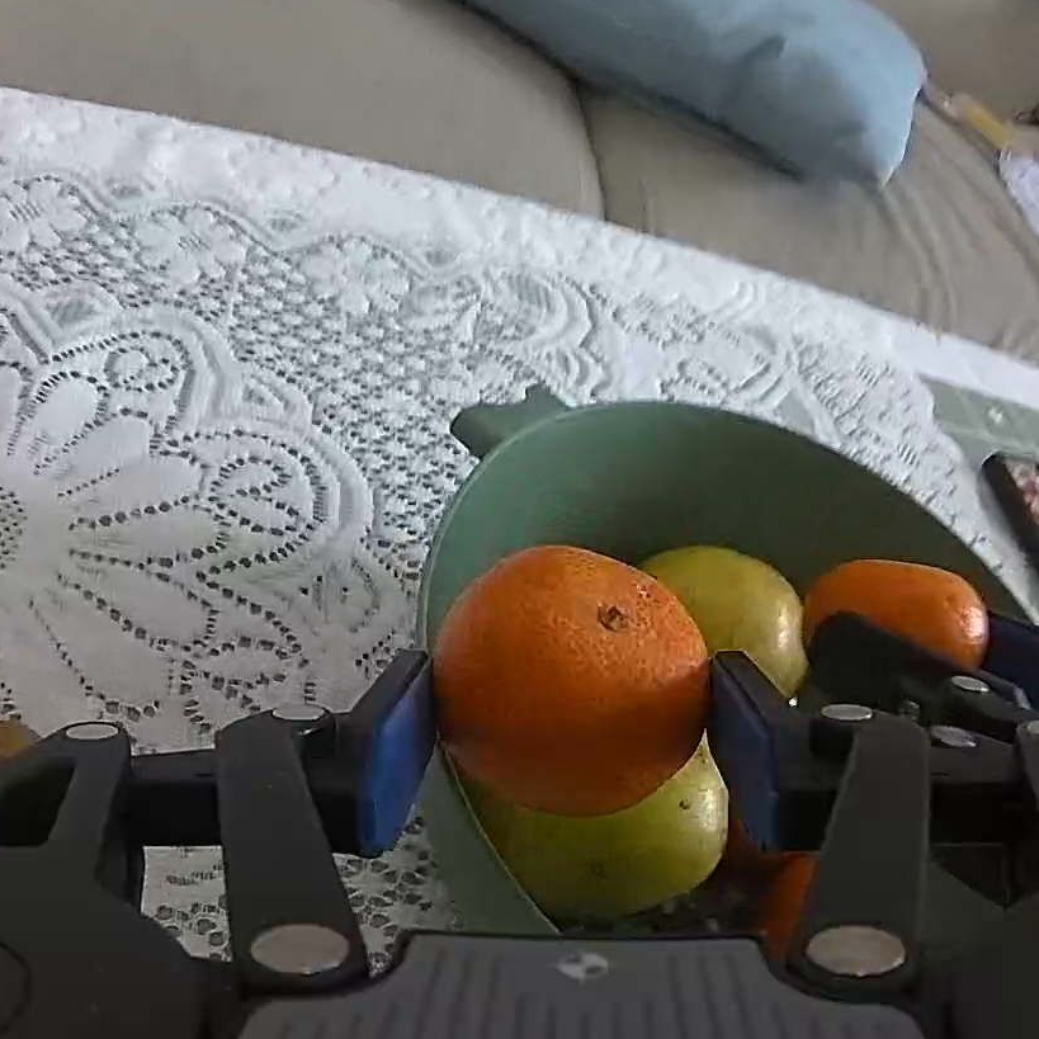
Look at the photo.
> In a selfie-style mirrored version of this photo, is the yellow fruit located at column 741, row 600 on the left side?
yes
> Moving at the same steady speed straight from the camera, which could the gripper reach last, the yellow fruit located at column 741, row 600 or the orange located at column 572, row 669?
the yellow fruit
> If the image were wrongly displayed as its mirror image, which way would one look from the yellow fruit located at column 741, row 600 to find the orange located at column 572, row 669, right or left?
right
